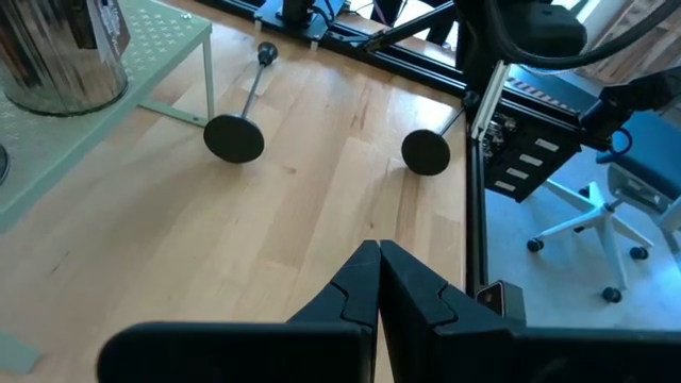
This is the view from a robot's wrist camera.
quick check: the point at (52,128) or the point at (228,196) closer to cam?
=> point at (52,128)
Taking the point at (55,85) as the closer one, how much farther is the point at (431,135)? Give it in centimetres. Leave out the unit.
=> 23.6
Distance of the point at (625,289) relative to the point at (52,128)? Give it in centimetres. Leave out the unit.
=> 201.6
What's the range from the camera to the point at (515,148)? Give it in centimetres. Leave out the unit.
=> 69.4
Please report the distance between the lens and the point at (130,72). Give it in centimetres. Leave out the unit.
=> 28.2
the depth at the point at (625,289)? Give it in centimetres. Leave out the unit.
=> 153.3
